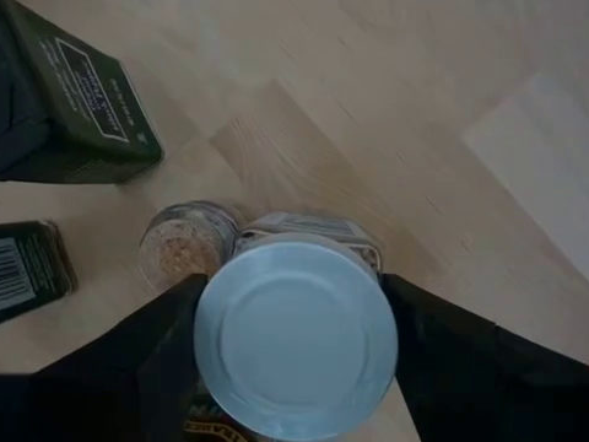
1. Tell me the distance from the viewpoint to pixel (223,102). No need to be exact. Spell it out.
nineteen centimetres
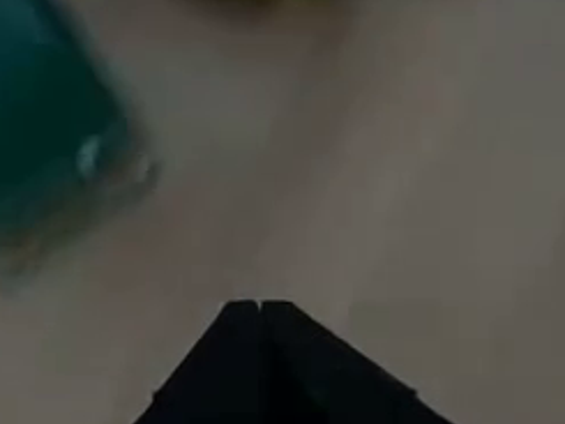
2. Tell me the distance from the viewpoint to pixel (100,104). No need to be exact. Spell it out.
fourteen centimetres
